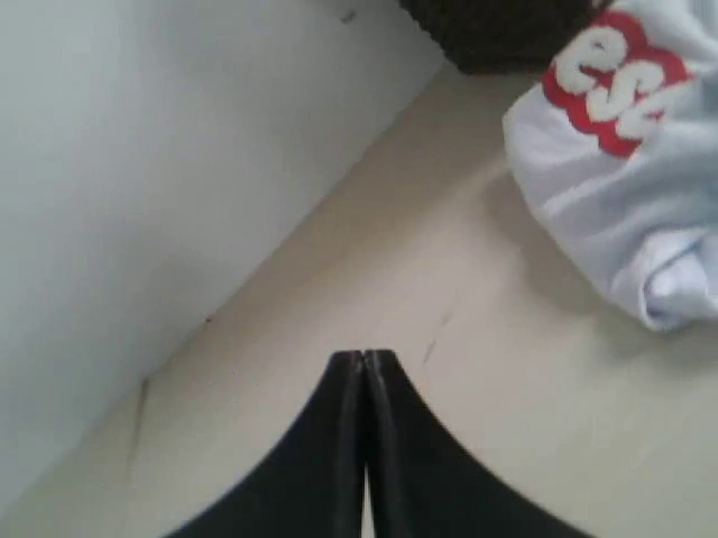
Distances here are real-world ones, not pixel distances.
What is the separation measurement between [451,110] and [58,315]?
534 mm

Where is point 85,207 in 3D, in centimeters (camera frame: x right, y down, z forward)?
(-31.2, -4.2, 64.1)

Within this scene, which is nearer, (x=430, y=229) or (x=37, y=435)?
(x=430, y=229)

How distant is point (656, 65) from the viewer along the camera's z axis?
340 millimetres

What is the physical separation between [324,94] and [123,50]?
22.0cm

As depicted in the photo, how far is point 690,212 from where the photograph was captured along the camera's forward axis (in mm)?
280

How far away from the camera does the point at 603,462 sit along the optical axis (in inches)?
10.21

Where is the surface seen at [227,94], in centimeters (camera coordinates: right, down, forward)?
(-14.7, -16.9, 62.8)

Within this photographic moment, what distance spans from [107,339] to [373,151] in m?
0.421

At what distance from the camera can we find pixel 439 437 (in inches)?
3.17

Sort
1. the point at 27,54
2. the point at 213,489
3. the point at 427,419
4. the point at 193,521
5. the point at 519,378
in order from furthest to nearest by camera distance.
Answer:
the point at 27,54, the point at 213,489, the point at 519,378, the point at 427,419, the point at 193,521

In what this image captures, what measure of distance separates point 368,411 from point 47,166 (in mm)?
629

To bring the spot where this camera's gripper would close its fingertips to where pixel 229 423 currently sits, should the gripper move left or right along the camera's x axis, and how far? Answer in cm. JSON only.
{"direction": "left", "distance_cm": 11.9}

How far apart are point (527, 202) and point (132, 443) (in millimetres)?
520

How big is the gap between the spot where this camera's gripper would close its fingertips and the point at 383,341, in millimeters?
314

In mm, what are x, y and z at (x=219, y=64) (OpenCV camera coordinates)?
(-152, -198, 612)

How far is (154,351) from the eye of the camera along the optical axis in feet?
2.455

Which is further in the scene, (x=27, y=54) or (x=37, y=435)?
(x=37, y=435)

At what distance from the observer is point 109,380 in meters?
0.751

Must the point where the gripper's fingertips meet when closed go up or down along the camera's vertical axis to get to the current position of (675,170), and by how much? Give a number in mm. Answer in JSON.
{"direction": "up", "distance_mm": 69}

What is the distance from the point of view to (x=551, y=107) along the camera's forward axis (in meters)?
0.381

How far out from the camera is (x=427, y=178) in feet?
1.764

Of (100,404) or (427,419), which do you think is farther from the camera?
(100,404)

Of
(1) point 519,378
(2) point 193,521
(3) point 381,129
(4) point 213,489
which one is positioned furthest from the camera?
(3) point 381,129

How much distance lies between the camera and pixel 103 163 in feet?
2.048

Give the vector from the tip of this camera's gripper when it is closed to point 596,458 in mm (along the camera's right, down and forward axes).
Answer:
(111, 69, 143)

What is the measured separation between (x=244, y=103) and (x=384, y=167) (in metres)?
0.178
